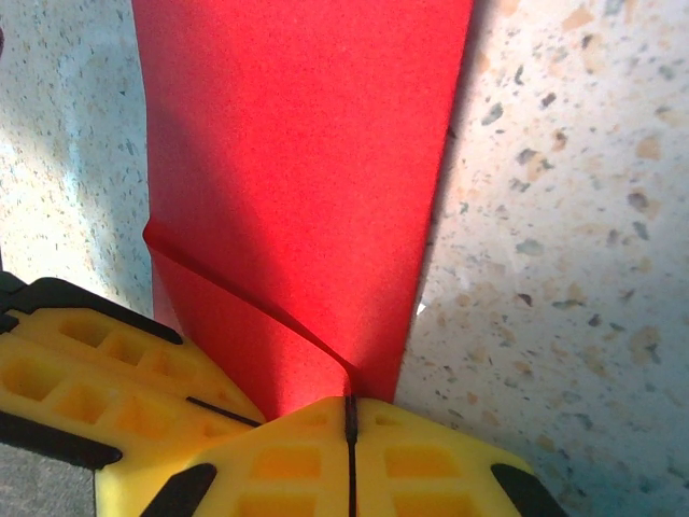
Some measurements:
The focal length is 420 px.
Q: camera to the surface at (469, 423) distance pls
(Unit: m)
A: 0.077 meters
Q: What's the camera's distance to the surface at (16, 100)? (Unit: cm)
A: 18.4 centimeters
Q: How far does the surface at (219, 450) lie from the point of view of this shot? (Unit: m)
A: 0.067 meters
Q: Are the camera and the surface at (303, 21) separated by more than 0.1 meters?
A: nope
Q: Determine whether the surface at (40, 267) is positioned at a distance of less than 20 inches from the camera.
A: yep
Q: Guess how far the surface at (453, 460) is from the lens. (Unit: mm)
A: 65 millimeters
